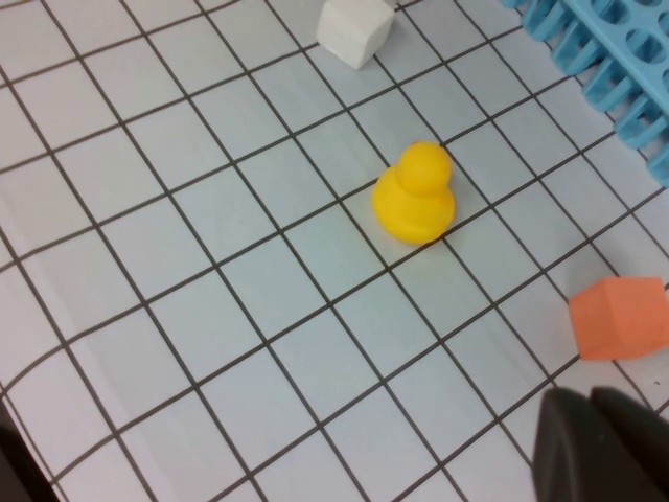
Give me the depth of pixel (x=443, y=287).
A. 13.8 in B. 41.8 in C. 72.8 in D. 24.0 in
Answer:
A. 13.8 in
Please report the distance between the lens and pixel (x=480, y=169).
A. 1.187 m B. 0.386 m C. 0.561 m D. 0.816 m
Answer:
B. 0.386 m
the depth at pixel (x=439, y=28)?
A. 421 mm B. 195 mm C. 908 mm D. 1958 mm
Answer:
A. 421 mm
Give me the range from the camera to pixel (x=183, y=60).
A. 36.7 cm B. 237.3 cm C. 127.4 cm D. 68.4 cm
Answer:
A. 36.7 cm
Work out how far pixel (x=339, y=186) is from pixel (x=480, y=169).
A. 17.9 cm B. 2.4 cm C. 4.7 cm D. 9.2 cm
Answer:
D. 9.2 cm
